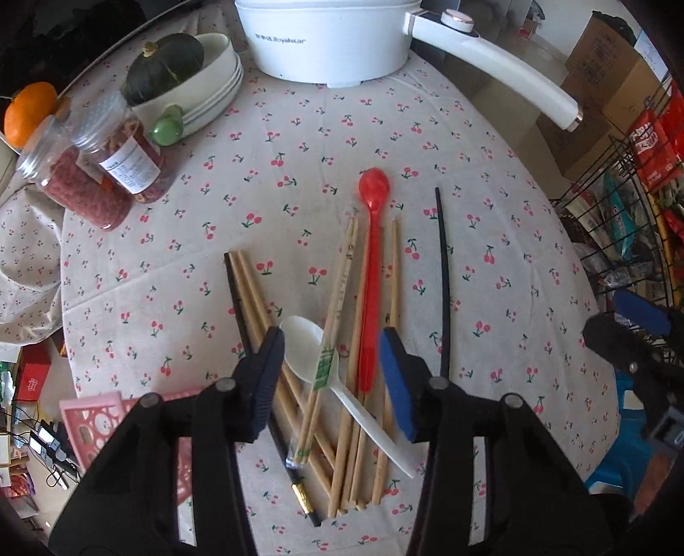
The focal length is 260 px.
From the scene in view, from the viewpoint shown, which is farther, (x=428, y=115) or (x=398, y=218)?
(x=428, y=115)

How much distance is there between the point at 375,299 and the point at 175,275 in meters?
0.171

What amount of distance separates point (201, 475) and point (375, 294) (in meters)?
0.168

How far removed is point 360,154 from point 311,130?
0.059m

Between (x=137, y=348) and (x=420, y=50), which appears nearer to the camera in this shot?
(x=137, y=348)

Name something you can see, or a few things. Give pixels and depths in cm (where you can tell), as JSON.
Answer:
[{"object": "orange", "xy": [28, 111]}, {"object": "white electric pot", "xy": [334, 38]}, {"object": "pink basket", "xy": [98, 415]}, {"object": "lone black chopstick", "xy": [444, 278], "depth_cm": 19.7}, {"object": "green squash", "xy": [170, 64]}, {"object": "red spoon", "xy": [372, 256], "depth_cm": 20.3}]

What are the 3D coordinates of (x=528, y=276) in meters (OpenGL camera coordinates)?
(0.187, -0.008, -0.197)

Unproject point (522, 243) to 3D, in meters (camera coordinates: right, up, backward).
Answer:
(0.187, 0.024, -0.206)

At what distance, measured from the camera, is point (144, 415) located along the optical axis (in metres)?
0.057

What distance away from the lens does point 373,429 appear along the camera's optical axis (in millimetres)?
157

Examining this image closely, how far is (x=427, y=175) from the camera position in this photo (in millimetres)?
228

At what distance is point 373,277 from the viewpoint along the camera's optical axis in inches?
7.78

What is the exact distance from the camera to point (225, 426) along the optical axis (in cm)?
6.0

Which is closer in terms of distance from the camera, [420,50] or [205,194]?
[205,194]

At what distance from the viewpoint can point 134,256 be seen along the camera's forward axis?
0.209 metres

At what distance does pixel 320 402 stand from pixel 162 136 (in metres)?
0.254

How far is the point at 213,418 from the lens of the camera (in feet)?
0.200

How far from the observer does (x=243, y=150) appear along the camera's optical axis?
9.38 inches
